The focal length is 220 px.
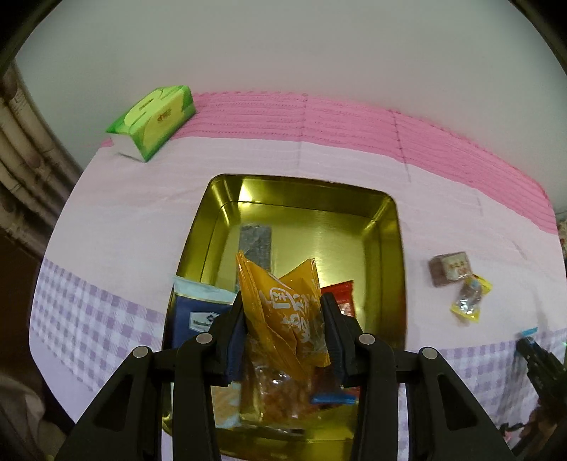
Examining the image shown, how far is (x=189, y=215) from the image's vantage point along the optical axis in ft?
0.759

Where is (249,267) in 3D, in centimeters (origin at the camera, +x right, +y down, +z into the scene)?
(-1.6, 1.3, 10.2)

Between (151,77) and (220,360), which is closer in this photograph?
(220,360)

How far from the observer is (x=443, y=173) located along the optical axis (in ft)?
0.869

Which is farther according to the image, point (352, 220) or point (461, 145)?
point (461, 145)

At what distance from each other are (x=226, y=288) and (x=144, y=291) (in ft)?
0.308

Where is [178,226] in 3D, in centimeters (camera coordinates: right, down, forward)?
(-11.9, -1.6, 22.6)

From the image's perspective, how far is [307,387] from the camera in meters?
0.135

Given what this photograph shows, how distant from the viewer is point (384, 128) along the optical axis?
0.298m

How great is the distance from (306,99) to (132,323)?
0.415 meters

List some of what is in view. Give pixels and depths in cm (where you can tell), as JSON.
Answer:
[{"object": "green tissue pack", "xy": [156, 119], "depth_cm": 25.0}, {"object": "dark blue packet", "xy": [195, 316], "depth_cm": 13.7}, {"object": "gold tin", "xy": [390, 248], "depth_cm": 18.5}, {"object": "yellow-wrapped candy", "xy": [470, 300]}, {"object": "red packet", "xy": [342, 298]}, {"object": "grey packet", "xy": [256, 245], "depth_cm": 17.8}]

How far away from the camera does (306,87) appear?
0.322 metres

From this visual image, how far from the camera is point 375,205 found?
20.2 centimetres

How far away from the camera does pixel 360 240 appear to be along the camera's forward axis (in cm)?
21.9

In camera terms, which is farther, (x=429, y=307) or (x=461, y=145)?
(x=461, y=145)

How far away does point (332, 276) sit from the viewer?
20.3cm

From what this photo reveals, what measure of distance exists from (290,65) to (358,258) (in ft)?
1.089

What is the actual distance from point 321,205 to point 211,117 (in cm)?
25.4
